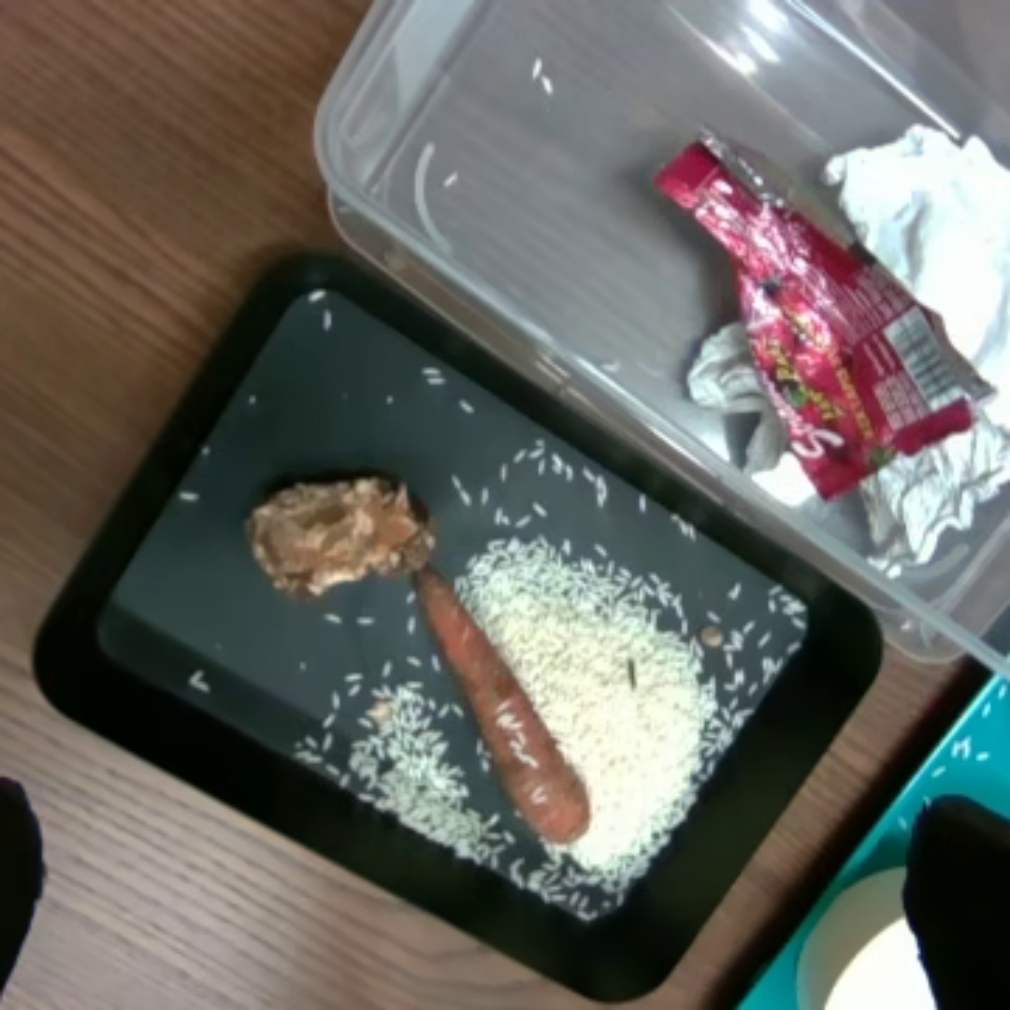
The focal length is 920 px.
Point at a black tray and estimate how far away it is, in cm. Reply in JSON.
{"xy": [166, 615], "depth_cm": 35.2}
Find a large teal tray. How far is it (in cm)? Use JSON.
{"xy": [994, 761], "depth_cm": 40.0}
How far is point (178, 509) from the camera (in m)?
0.347
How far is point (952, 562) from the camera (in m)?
0.380
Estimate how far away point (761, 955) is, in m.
0.405
